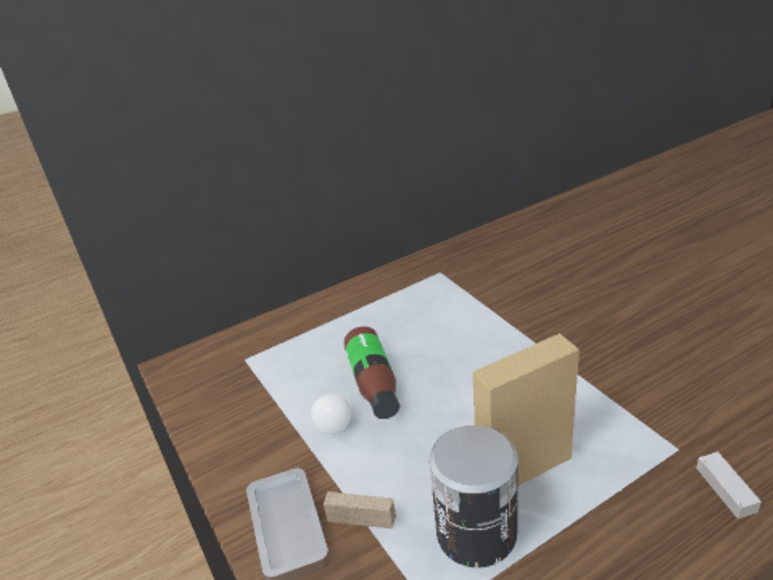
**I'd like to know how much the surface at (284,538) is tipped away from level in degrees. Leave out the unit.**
0

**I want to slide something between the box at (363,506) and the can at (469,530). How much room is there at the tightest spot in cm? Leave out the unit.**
4.2

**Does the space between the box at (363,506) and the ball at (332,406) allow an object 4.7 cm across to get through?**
yes

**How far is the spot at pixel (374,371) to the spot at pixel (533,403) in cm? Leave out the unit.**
21.0

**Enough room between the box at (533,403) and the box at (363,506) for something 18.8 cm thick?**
no

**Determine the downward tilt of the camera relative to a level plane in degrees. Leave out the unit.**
35

